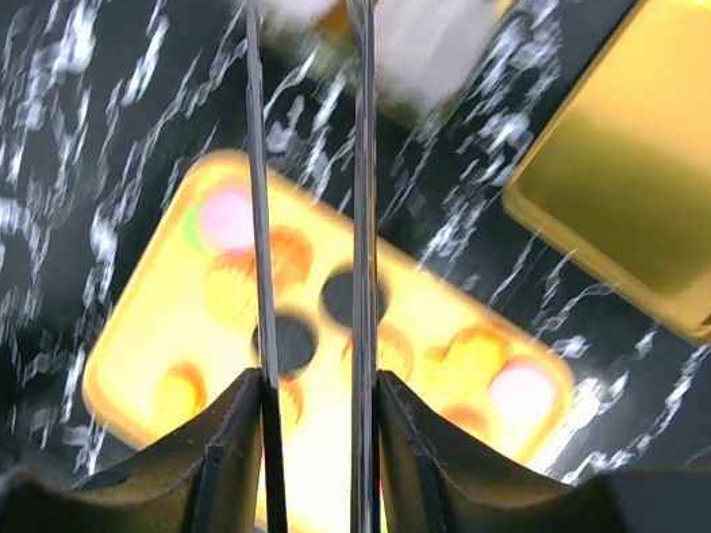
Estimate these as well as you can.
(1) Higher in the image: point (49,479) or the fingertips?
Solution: In the image, the fingertips appear higher than point (49,479).
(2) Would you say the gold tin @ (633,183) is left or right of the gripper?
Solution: That's right.
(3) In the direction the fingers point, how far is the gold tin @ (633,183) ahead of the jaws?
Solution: The gold tin @ (633,183) is 19.9 cm ahead.
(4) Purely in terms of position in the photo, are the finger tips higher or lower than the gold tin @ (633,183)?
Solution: The finger tips are lower in the photo.
